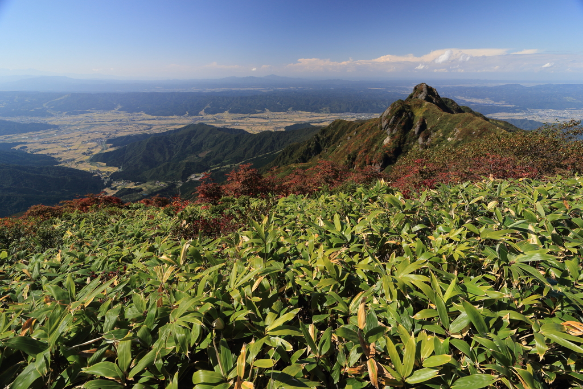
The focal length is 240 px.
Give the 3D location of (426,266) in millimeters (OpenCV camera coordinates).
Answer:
(937, 503, 1645)

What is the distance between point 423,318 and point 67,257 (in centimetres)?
327

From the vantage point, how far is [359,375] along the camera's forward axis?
47.5 inches

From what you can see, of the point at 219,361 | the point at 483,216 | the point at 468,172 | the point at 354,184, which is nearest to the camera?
the point at 219,361

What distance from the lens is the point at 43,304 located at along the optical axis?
1.56 metres

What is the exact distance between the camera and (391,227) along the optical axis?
2371mm

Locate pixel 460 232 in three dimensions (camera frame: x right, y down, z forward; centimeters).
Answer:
(146, 33, 204)

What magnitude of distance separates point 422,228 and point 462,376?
4.39ft

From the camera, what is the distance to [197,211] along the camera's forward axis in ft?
21.0

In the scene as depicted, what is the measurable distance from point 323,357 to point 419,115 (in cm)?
6794

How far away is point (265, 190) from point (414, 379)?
10.7 meters

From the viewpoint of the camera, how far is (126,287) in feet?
5.95

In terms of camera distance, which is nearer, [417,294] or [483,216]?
[417,294]

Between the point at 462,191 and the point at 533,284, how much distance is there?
6.86ft

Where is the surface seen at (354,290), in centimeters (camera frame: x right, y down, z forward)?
(47, 71, 177)

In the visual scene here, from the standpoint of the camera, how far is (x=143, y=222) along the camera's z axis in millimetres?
4953

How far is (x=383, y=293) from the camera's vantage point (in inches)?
59.0

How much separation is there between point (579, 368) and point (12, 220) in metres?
15.6

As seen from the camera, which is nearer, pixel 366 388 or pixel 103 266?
pixel 366 388

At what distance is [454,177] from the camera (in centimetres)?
1146

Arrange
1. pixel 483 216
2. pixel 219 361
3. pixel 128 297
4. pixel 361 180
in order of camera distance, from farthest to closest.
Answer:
pixel 361 180 → pixel 483 216 → pixel 128 297 → pixel 219 361

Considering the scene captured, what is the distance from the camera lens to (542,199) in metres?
2.66
